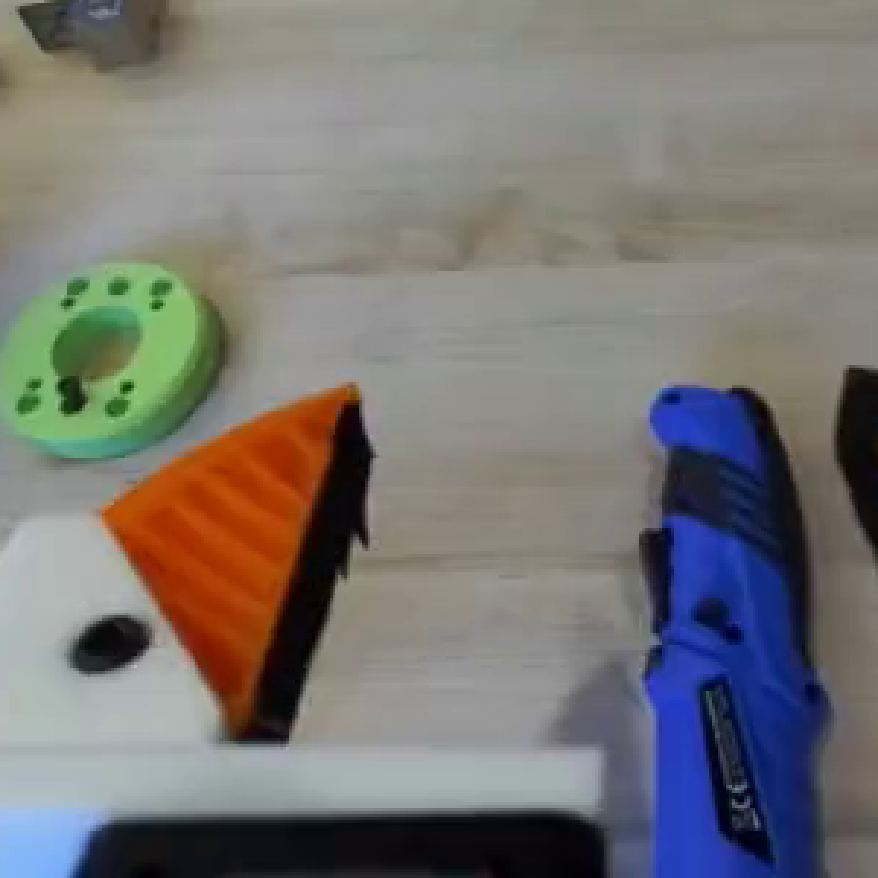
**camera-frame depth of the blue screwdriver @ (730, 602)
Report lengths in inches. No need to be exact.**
13in

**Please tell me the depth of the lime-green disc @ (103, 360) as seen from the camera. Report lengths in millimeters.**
455mm

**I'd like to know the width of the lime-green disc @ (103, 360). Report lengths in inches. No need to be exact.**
4in

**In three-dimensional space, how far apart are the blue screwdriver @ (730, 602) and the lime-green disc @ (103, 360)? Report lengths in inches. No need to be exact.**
11in

